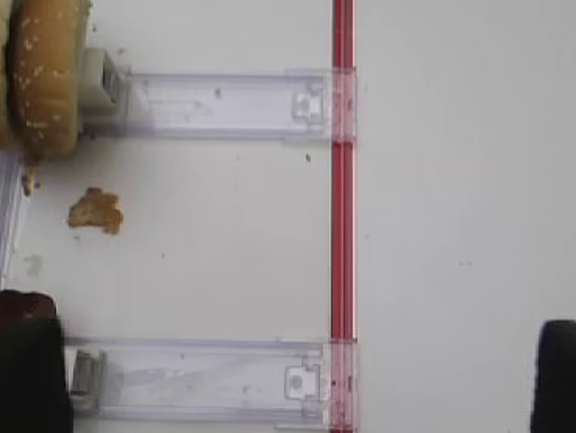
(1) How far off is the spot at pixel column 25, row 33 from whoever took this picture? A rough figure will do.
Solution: 30cm.
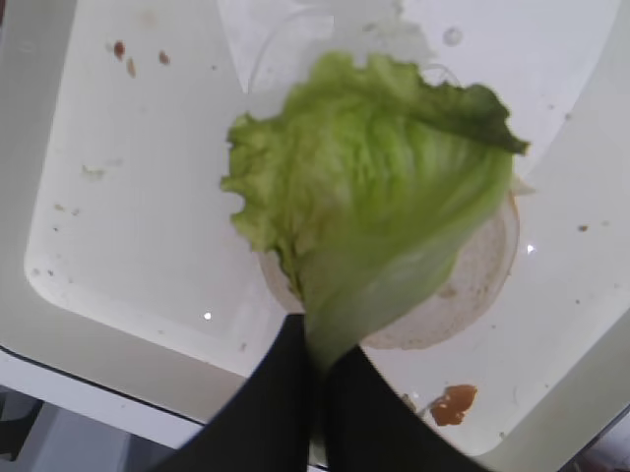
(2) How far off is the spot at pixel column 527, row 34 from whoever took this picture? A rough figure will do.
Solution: 15cm.
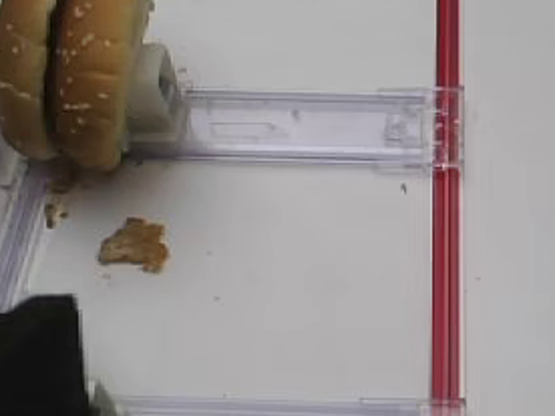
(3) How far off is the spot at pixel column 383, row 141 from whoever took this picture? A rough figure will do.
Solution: 40cm.
